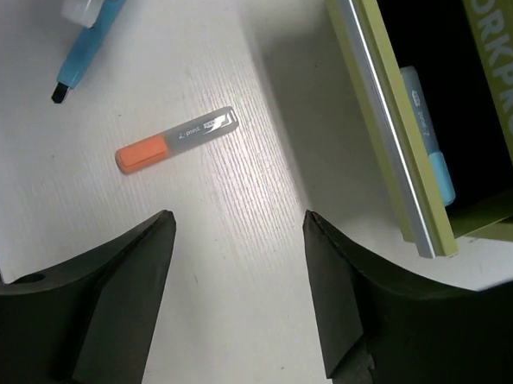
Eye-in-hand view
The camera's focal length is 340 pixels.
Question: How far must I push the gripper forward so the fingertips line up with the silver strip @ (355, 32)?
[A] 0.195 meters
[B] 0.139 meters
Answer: B

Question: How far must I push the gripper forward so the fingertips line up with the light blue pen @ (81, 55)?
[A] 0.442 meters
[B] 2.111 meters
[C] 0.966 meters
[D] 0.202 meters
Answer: D

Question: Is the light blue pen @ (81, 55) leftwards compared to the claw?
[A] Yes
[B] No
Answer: A

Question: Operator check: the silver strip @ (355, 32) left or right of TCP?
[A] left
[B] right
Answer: B

